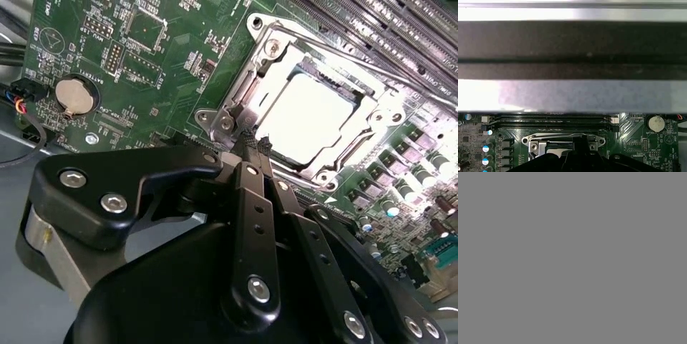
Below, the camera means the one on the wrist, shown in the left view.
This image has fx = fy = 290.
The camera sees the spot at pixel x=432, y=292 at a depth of 8.1 inches.
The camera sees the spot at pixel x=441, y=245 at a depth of 8.2 inches.
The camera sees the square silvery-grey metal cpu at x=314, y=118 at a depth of 6.0 inches.
